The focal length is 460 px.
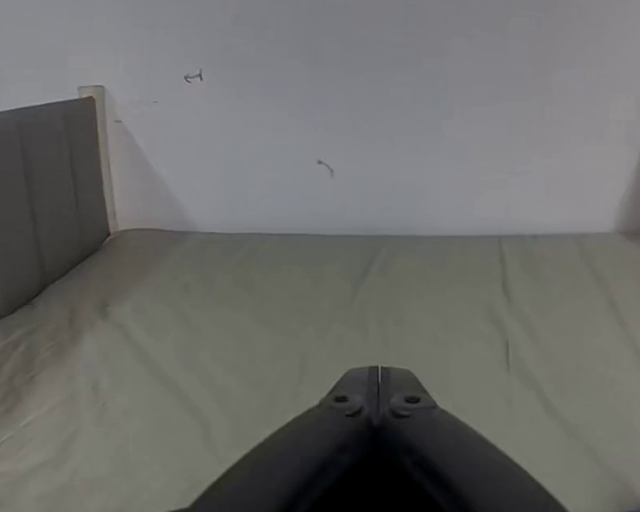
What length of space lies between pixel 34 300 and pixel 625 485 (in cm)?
98.0

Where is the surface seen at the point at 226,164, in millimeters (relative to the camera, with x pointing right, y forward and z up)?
(-237, 1113, 221)

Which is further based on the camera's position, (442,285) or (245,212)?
(245,212)

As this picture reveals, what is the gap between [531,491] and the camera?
0.214ft

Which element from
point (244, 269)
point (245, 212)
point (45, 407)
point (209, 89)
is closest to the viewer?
point (45, 407)

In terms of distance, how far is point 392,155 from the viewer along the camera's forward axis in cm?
106.6

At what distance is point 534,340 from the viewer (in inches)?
25.81

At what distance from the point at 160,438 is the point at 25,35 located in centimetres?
115.1

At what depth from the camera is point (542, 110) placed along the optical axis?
98.7cm

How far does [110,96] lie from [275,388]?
892mm

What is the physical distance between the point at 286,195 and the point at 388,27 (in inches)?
18.75

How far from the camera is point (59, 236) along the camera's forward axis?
3.000ft

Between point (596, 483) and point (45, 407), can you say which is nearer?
point (596, 483)

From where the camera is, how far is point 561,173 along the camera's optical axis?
41.13 inches

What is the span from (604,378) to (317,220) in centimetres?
77.0

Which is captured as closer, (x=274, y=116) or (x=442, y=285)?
(x=442, y=285)

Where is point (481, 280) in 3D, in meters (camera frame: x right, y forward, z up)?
(0.314, 0.860, -0.055)

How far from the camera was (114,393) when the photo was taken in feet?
1.869

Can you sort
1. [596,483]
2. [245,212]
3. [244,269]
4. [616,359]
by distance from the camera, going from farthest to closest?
1. [245,212]
2. [244,269]
3. [616,359]
4. [596,483]

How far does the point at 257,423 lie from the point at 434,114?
80.3cm

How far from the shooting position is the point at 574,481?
1.318 ft

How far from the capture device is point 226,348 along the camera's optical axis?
26.69 inches

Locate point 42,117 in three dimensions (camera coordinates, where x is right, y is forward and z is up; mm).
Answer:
(-594, 827, 261)
